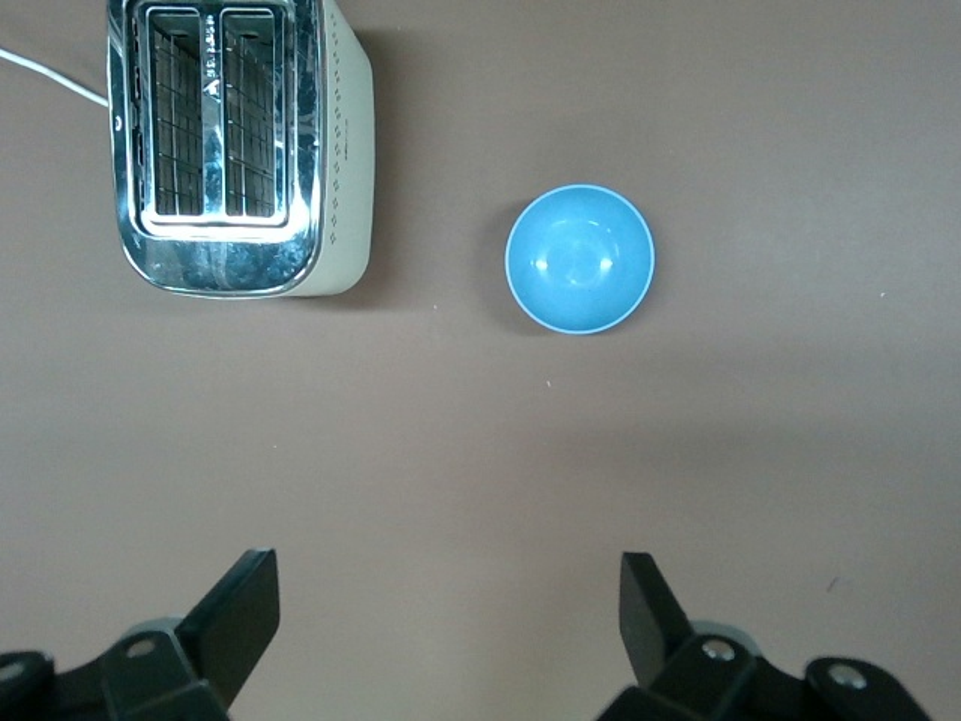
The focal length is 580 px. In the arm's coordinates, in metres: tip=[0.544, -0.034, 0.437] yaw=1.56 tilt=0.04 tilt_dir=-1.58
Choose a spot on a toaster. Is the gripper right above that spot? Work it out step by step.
Toaster: at (242, 98)
Spot straight below the gripper: (494, 389)
Offset right in the image ≈ -0.181 m
Offset up in the image ≈ 0.242 m
Image right, in the arm's axes = (cos(yaw), sin(yaw)) = (cos(1.56), sin(1.56)) = (0.011, 1.000)
Image up, in the arm's axes = (-sin(yaw), cos(yaw)) = (-1.000, 0.011)
Move = offset right × image right + offset up × image up = -0.181 × (0.011, 1.000) + 0.242 × (-1.000, 0.011) = (-0.244, -0.178) m
Goal = tip + move = (0.544, -0.034) + (-0.244, -0.178) = (0.300, -0.212) m
Distance to move = √((-0.244)² + (-0.178)²) = 0.302 m
Lined up (within 0.02 m)? 0.302 ≥ 0.02, so no
